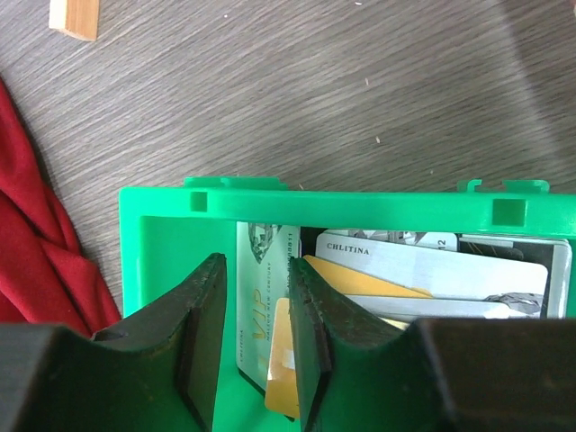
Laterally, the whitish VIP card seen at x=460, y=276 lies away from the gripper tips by 78 mm right.
